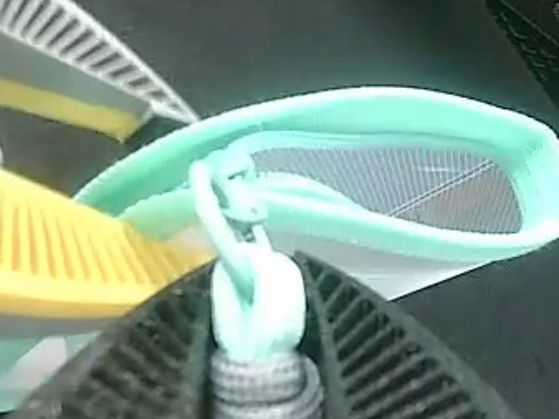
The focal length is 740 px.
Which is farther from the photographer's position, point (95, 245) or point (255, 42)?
point (255, 42)

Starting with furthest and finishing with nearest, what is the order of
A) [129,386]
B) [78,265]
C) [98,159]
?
[98,159], [78,265], [129,386]

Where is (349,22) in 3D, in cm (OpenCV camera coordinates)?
(4.3, -11.6, 45.3)

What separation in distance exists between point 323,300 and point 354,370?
18 millimetres

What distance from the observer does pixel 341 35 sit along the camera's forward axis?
447 millimetres

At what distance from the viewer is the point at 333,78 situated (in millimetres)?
432

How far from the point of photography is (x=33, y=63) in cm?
17.0

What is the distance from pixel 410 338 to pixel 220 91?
317mm

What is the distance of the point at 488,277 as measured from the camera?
0.411 meters

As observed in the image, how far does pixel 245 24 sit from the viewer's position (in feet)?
1.407

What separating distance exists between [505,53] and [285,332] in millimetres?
427

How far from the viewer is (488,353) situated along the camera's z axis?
391 mm

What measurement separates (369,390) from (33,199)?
7.7 cm

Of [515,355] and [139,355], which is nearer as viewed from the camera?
[139,355]

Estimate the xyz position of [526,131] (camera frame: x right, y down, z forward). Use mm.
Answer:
(63, -20, 186)

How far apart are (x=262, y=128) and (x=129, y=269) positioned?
0.128ft

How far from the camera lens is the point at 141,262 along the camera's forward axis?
6.07 inches

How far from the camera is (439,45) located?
0.470m

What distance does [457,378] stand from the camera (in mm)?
96

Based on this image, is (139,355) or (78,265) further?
(78,265)

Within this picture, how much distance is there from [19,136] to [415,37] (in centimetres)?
24.6

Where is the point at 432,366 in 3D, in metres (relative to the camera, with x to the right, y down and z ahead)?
(0.020, 0.021, 0.099)

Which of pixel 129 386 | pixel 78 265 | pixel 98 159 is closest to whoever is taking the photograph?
pixel 129 386
